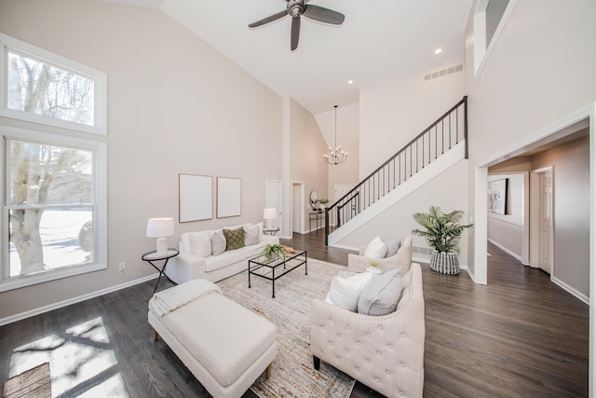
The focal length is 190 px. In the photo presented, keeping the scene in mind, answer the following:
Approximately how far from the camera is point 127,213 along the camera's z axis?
313 cm

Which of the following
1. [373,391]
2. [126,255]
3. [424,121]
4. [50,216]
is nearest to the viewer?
[373,391]

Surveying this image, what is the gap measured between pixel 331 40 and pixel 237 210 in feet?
15.0

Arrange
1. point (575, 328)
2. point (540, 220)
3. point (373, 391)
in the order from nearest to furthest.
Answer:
point (373, 391) → point (575, 328) → point (540, 220)

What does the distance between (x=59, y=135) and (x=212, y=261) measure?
8.79ft

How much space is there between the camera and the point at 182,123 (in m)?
3.84

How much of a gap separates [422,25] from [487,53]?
1900 millimetres

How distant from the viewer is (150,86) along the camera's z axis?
11.1 feet

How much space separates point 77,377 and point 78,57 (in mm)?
3895

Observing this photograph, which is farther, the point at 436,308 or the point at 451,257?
the point at 451,257

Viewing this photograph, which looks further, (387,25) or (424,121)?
(424,121)

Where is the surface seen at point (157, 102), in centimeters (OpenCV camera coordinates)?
(-257, -178, 348)

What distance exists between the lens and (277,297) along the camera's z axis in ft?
9.04

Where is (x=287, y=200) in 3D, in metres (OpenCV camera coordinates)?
(-0.37, 0.06, 6.55)

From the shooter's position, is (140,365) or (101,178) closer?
(140,365)

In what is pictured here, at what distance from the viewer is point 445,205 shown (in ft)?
13.1

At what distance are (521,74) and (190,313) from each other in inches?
152

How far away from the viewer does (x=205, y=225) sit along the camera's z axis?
4.32 m

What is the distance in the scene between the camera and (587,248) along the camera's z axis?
8.56 feet

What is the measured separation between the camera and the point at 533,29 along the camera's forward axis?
1.62m

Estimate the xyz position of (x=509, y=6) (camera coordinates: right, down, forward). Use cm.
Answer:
(225, -204, 202)

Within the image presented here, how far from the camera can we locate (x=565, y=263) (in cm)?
293

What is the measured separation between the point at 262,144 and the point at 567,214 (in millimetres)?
6304
